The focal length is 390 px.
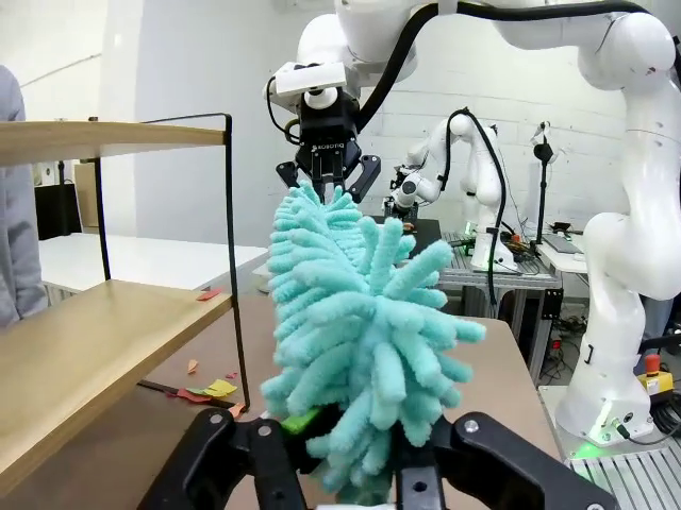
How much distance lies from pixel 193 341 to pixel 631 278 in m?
0.734

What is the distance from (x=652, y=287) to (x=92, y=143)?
67.2 centimetres

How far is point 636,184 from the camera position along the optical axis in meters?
0.457

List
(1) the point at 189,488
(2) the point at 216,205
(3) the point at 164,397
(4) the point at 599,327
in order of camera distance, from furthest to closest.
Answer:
(2) the point at 216,205
(4) the point at 599,327
(3) the point at 164,397
(1) the point at 189,488

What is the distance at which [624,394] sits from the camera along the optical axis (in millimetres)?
511

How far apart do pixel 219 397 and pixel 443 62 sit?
116.81 inches

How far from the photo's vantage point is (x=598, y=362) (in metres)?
0.531

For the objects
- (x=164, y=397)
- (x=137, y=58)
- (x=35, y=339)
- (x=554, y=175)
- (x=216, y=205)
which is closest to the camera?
(x=35, y=339)

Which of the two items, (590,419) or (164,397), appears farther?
(590,419)

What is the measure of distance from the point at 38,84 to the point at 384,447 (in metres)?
5.403

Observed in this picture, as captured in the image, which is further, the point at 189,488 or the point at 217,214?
the point at 217,214

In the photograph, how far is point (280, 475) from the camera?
0.280 ft

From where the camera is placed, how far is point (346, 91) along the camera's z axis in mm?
449

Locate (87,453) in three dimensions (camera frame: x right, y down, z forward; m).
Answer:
(-0.296, 0.225, 0.342)

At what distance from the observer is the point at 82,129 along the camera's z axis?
0.197 m

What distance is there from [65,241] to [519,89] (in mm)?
3202

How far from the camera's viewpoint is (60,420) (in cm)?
18.4

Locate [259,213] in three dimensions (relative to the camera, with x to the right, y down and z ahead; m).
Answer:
(-0.646, -0.378, 2.983)

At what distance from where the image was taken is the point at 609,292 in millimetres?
529

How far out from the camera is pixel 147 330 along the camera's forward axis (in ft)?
1.054

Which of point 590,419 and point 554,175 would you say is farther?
point 554,175

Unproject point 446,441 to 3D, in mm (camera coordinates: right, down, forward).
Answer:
(29, 50, 96)

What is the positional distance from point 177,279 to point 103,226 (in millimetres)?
550
